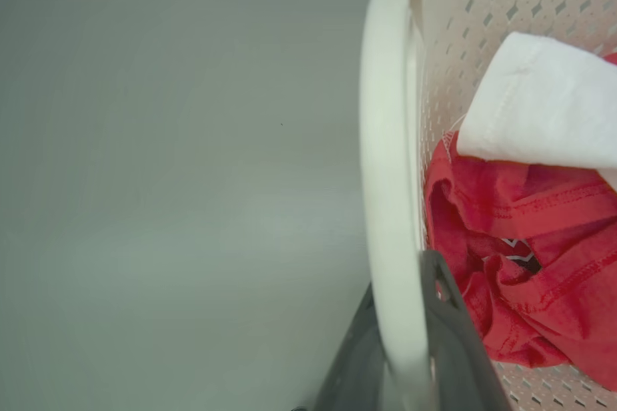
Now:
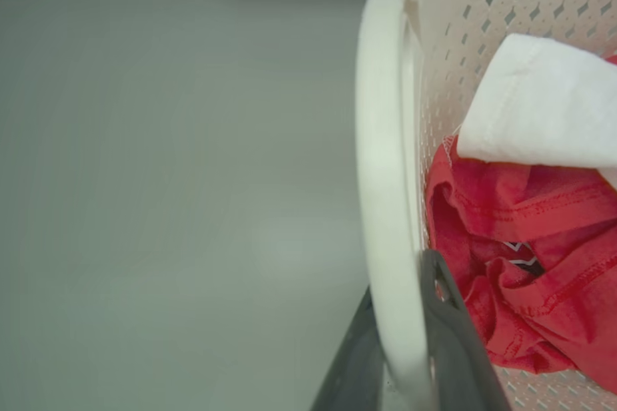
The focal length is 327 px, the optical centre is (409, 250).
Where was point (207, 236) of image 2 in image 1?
[200, 165]
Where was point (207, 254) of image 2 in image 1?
[201, 183]
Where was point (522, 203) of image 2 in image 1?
moved
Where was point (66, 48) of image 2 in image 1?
out of view
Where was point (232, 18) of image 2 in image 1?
out of view
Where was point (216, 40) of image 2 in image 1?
out of view
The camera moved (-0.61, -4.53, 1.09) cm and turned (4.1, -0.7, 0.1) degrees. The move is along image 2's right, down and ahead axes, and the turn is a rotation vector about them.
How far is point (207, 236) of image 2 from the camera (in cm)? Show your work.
In image 1: (200, 165)
Lens distortion: small
Corrected for the turn = (200, 165) rotated by (-4.1, 0.7, -0.1) degrees = (209, 190)
Disparity in y = 190 - 236 = -46 px
Pixels from centre = 190 - 250 = -60 px
Depth = (focal length · move down - pixels from centre · move ahead) / disparity = (327 · (-4.53) - (-60) · 1.09) / (-46) = (-1481.31 - (-65.4)) / (-46) = -1415.91 / (-46) = 30.8 cm
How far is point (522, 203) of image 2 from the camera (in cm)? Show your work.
In image 1: it moved, so can't triangulate
Estimated depth ≈ 15.8 cm
